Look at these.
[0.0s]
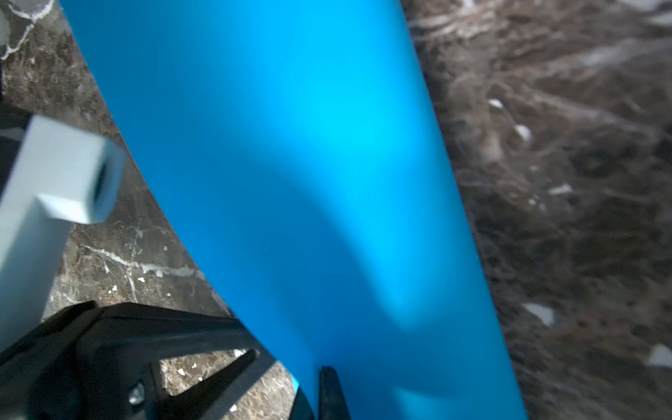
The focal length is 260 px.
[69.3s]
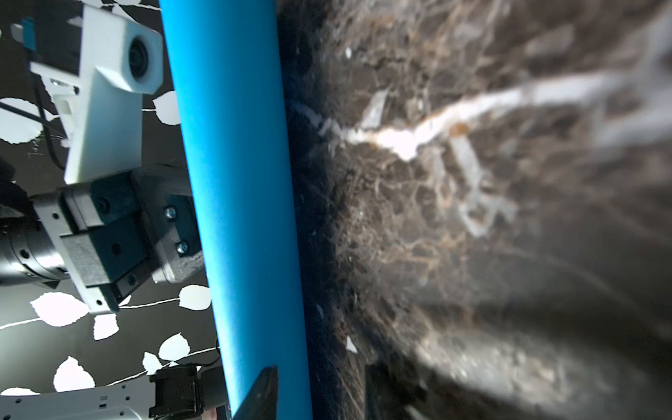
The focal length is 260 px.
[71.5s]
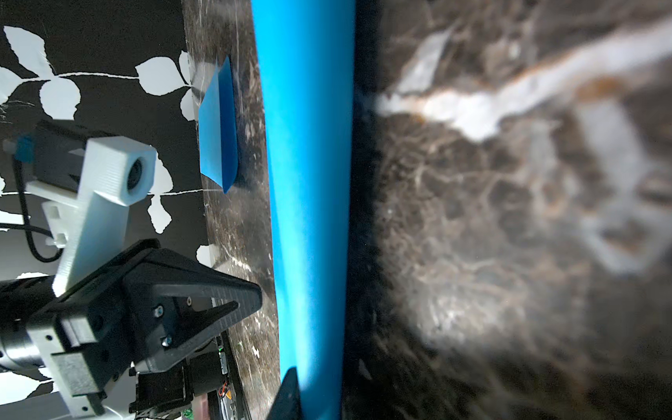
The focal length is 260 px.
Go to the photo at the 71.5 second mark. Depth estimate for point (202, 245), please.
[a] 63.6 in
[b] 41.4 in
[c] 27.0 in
c

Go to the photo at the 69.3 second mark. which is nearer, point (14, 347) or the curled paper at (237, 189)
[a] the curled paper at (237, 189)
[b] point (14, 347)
a

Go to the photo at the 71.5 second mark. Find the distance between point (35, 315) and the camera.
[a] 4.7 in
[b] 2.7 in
a

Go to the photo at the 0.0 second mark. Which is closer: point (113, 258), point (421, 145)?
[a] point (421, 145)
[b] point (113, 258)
a

